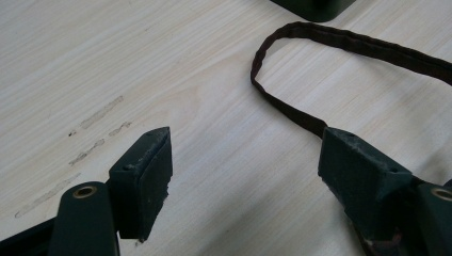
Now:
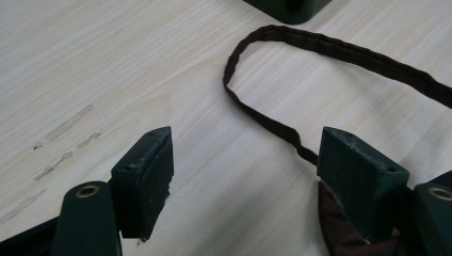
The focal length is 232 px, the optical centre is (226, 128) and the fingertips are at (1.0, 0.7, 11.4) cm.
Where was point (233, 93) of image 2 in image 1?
[260, 86]
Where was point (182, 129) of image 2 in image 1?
[210, 120]
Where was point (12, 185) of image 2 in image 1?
[49, 168]
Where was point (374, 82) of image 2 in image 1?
[403, 78]
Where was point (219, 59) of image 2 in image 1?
[246, 54]
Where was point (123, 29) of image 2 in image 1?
[152, 26]
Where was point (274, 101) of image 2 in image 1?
[301, 95]
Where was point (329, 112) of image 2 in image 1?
[356, 106]
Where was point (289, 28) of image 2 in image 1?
[316, 25]
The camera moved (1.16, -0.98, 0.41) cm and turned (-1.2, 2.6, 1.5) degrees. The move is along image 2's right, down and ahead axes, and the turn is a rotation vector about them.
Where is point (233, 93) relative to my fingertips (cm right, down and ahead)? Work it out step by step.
In image 1: (260, 86)
Lens distortion: small
With the camera's turn undone = (260, 86) rotated by (1.2, -2.6, -1.5) degrees = (248, 80)
Shift in x = 248 − 233 = 15 px
Pixels from centre = 248 − 226 = 22 px
Depth = (focal length × move right − pixels from centre × move ahead) / shift = (232 × 1.16 − 22 × 0.41) / 15 = (269.12 − 9.02) / 15 = 260.1 / 15 = 17.3 cm
Right of the camera = (x − centre x) × depth / focal length = (233 − 226) × 17.3 / 232 = 0.5 cm
Down from the camera = (y − centre y) × depth / focal length = (93 − 128) × 17.3 / 232 = -2.6 cm
Offset = (right, down, depth) − fingertips = (0.5, -2.6, 17.3) − (1.0, 0.7, 11.4) = (-0.5, -3.3, 5.9) cm
Between the fingers? no
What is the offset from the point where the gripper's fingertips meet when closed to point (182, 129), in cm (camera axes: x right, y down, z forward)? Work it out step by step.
In image 1: (210, 120)
Lens distortion: small
With the camera's turn undone = (210, 120) rotated by (1.2, -2.6, -1.5) degrees = (199, 116)
Shift in x = 199 − 182 = 17 px
Pixels from centre = 199 − 226 = -27 px
Depth = (focal length × move right − pixels from centre × move ahead) / shift = (232 × 1.16 − (-27) × 0.41) / 17 = (269.12 − (-11.07)) / 17 = 280.19 / 17 = 16.5 cm
Right of the camera = (x − centre x) × depth / focal length = (182 − 226) × 16.5 / 232 = -3.1 cm
Down from the camera = (y − centre y) × depth / focal length = (129 − 128) × 16.5 / 232 = 0.1 cm
Offset = (right, down, depth) − fingertips = (-3.1, 0.1, 16.5) − (1.0, 0.7, 11.4) = (-4.1, -0.6, 5.1) cm
Between the fingers? no
